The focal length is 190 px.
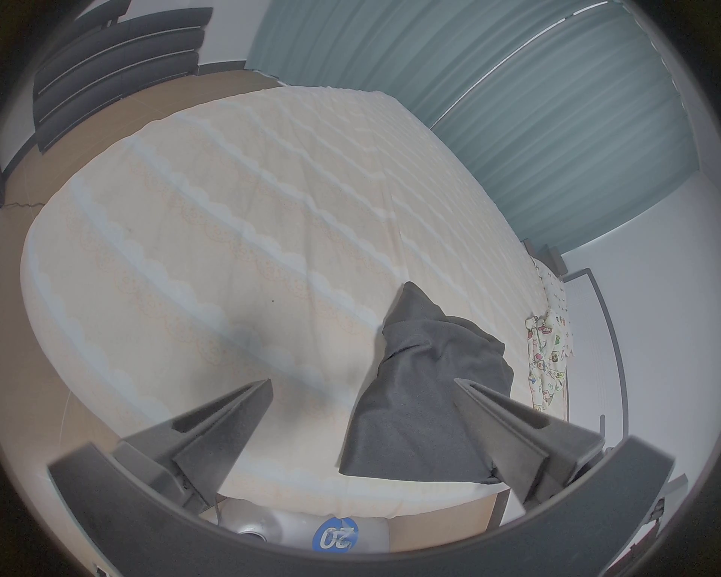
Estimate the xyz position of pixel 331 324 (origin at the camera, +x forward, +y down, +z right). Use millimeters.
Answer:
(165, 32, -24)

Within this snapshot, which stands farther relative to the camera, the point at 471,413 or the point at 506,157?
the point at 506,157

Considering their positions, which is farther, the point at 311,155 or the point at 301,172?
the point at 311,155

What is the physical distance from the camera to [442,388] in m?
0.184

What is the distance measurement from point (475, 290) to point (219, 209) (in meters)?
0.422

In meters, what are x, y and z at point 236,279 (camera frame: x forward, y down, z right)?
(0.133, -0.006, -0.093)

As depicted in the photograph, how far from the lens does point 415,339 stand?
6.96 inches

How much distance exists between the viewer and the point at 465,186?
69.3 centimetres

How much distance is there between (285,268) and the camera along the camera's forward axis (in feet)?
0.523

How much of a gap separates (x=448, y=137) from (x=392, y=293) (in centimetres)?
150.5

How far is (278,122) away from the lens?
0.225m

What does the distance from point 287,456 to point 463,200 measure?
0.722m

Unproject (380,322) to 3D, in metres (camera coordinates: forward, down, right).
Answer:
(0.196, 0.035, 0.022)

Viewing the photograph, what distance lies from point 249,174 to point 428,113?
4.867 feet

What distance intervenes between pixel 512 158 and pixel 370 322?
169.1 centimetres

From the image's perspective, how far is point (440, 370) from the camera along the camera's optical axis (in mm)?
188

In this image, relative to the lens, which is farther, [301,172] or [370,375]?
[301,172]

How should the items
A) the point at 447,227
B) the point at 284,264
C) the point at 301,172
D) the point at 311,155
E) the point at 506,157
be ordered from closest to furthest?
the point at 284,264 < the point at 301,172 < the point at 311,155 < the point at 447,227 < the point at 506,157

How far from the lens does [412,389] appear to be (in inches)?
6.31

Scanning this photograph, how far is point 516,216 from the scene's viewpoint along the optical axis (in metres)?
1.348

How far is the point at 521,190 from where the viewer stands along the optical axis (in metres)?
1.159

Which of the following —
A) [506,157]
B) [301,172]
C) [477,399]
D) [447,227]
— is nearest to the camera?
[477,399]

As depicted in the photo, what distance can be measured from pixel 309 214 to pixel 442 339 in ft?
0.646
